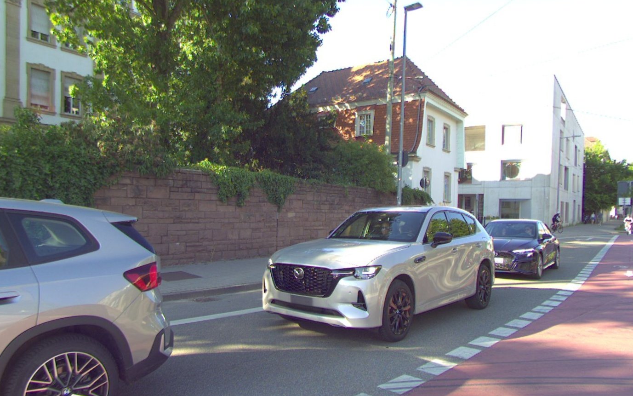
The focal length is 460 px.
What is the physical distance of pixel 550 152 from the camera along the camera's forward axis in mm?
43667

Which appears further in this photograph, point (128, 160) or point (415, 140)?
point (415, 140)

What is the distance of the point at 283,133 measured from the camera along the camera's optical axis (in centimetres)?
1697

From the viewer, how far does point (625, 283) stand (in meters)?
10.7

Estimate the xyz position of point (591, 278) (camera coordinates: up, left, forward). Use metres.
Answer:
(-1.84, -6.47, 11.48)

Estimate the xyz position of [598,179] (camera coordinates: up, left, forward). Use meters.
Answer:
(2.50, -39.76, 69.46)

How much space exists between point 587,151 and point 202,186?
7735 centimetres

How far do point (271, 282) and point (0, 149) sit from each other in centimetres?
623

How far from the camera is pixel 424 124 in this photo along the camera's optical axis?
26.4m

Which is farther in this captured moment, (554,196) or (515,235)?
(554,196)

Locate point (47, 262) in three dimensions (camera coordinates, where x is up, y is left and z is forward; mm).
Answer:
(-414, 1789, 2859)

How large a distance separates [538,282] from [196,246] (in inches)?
323

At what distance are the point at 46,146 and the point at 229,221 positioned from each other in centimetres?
515

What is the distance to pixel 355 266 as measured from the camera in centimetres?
540

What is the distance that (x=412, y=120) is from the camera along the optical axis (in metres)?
26.8

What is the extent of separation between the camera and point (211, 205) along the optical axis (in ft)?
39.9

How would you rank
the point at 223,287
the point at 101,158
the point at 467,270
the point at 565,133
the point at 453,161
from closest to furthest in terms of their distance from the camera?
the point at 467,270
the point at 223,287
the point at 101,158
the point at 453,161
the point at 565,133

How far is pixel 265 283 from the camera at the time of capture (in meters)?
6.34

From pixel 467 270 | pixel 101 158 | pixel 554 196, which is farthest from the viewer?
pixel 554 196

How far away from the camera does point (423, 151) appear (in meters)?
27.5

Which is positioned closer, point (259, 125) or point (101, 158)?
point (101, 158)

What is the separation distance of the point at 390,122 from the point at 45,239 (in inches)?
877

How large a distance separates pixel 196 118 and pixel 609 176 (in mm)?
70635
